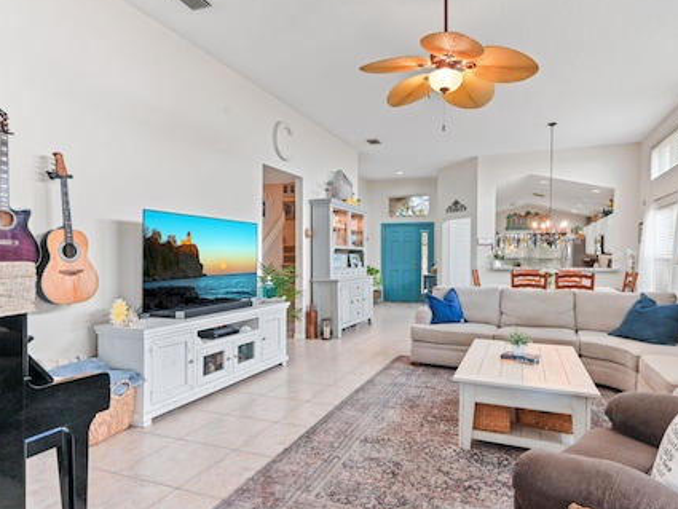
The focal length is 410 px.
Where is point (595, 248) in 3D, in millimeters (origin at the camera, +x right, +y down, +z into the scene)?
(5158, -131, 7785)

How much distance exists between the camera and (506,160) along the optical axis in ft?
23.2

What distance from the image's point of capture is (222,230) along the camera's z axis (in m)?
3.86

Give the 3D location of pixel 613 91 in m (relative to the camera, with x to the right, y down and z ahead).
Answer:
(3.01, -1.78, 4.22)

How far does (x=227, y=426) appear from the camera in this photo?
9.40 ft

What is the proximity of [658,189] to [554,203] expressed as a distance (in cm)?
535

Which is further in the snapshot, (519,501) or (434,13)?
(434,13)

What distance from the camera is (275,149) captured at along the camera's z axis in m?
4.87

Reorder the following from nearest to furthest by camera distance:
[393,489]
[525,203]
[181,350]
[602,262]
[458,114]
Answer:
1. [393,489]
2. [181,350]
3. [458,114]
4. [602,262]
5. [525,203]

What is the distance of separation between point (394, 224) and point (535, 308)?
5.52 m

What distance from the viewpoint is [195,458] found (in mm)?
2443

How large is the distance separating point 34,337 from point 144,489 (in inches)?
47.7

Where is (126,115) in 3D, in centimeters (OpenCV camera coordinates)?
(-154, -103, 324)

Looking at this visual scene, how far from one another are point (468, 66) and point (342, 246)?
3741 mm

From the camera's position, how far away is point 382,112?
5156mm

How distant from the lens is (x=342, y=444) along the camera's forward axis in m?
2.53

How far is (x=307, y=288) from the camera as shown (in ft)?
18.6

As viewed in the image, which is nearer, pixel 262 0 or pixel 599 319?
pixel 262 0

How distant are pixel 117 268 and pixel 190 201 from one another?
889 millimetres

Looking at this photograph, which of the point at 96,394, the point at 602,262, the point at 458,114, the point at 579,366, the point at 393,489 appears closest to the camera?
the point at 96,394

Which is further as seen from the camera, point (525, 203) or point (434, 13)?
point (525, 203)

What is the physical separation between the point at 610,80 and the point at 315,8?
10.1 feet

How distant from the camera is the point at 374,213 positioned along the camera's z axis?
9767 millimetres
